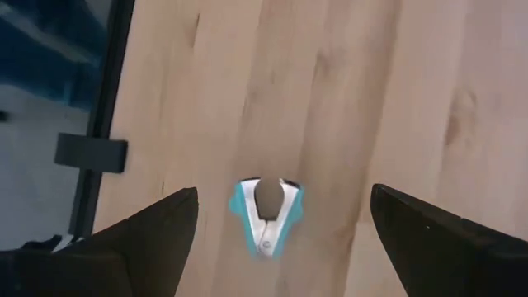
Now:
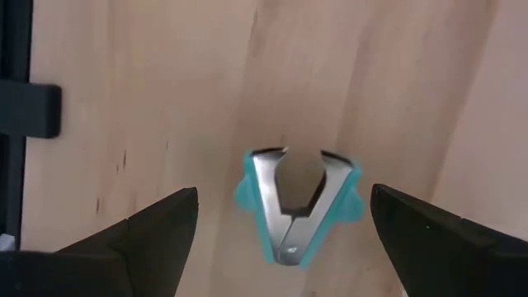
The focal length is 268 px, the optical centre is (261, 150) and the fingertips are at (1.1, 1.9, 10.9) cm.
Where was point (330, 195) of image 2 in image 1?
[287, 207]
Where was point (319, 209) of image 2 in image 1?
[282, 216]
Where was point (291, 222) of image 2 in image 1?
[265, 224]
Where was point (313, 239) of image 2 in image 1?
[280, 236]
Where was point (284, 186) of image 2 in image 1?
[261, 203]
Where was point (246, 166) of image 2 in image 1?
[236, 187]
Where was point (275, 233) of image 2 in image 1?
[256, 232]
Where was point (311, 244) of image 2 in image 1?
[279, 239]
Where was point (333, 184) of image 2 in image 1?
[288, 199]
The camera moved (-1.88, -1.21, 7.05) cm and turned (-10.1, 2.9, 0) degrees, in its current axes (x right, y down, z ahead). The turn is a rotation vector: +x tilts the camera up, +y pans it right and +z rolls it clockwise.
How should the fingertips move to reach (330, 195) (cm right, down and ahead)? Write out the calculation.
Same point in image 1: (287, 207)
Lens distortion: small
With the camera's turn undone = (287, 207) rotated by (10.1, -2.9, 0) degrees = (273, 159)
Shift in x = 273 - 330 = -57 px
Pixels from centre = 273 - 261 = 12 px
Depth = (focal length * move right - pixels from centre * move ahead) / shift = (268 * (-1.88) - 12 * 7.05) / (-57) = (-503.84 - 84.6) / (-57) = -588.44 / (-57) = 10.3 cm
Right of the camera = (x - centre x) * depth / focal length = (330 - 261) * 10.3 / 268 = 2.7 cm
Down from the camera = (y - centre y) * depth / focal length = (195 - 150) * 10.3 / 268 = 1.7 cm
From the fingertips = (right, down, depth) - fingertips = (2.7, 1.7, 10.3) - (1.1, 1.9, 10.9) = (1.6, -0.2, -0.6) cm
Is that point where the fingertips would close? yes
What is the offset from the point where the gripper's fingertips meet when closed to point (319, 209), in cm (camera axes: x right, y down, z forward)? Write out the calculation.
Same point in image 1: (282, 216)
Lens distortion: small
With the camera's turn undone = (282, 216) rotated by (10.1, -2.9, 0) degrees = (268, 167)
Shift in x = 268 - 319 = -51 px
Pixels from centre = 268 - 261 = 7 px
Depth = (focal length * move right - pixels from centre * move ahead) / shift = (268 * (-1.88) - 7 * 7.05) / (-51) = (-503.84 - 49.35) / (-51) = -553.19 / (-51) = 10.8 cm
Right of the camera = (x - centre x) * depth / focal length = (319 - 261) * 10.8 / 268 = 2.3 cm
Down from the camera = (y - centre y) * depth / focal length = (209 - 150) * 10.8 / 268 = 2.4 cm
From the fingertips = (right, down, depth) - fingertips = (2.3, 2.4, 10.8) - (1.1, 1.9, 10.9) = (1.2, 0.5, -0.1) cm
Is that point where the fingertips would close? yes
